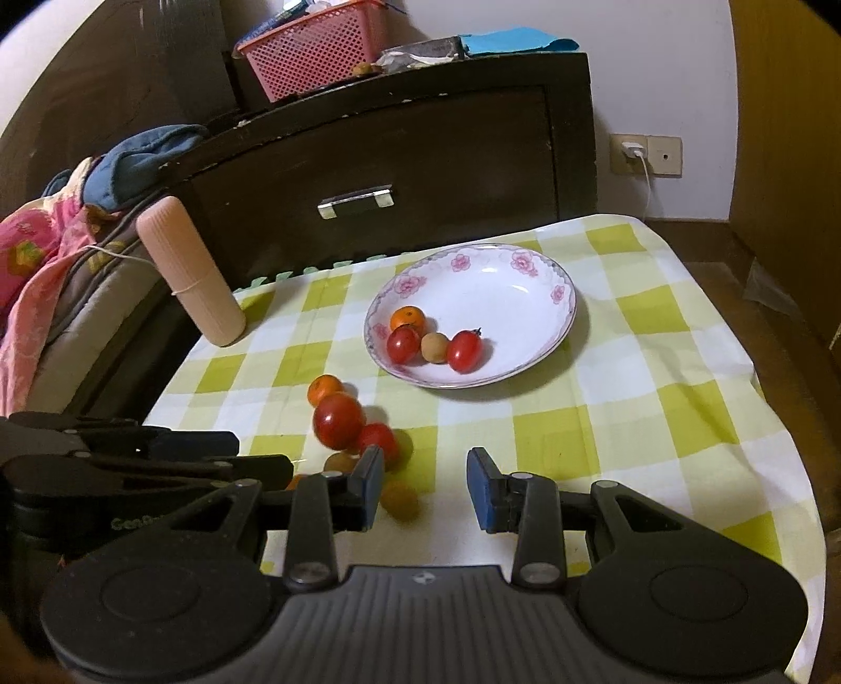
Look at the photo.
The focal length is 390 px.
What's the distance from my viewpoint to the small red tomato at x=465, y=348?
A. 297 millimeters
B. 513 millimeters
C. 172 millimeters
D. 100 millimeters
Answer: A. 297 millimeters
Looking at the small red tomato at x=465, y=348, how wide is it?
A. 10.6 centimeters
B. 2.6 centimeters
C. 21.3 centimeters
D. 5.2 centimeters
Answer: B. 2.6 centimeters
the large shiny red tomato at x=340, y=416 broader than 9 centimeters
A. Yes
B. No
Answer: B. No
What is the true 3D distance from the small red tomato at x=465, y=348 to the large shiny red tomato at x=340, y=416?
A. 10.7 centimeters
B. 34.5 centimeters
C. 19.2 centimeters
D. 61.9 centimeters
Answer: A. 10.7 centimeters
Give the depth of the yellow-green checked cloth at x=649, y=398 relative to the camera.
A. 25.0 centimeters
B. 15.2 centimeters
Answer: A. 25.0 centimeters
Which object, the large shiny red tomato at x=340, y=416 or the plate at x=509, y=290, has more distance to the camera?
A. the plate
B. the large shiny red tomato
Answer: A. the plate
